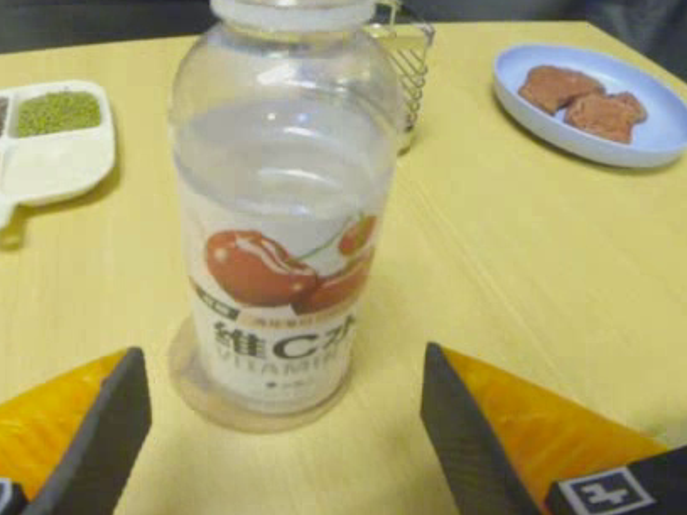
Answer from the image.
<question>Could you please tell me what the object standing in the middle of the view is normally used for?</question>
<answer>Holding a drink</answer>
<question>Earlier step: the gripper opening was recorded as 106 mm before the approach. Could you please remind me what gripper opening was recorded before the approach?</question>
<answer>106 mm</answer>
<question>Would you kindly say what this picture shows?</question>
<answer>A clear bottle with cherries on its label stands on a round coaster on a yellowish table, with two orange and black gripper fingers in front of it.</answer>
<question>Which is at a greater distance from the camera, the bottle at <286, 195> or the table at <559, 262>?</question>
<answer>The table</answer>
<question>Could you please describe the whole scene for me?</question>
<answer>A clear bottle with a fruit label stands on a round coaster on a light yellow tabletop, with orange and black gripper fingers at the bottom of the view. To the left is a white divided tray with small green items in one section, and at the upper right is a light blue plate holding reddish-brown pieces. A metal wire basket is partly hidden behind the bottle.</answer>
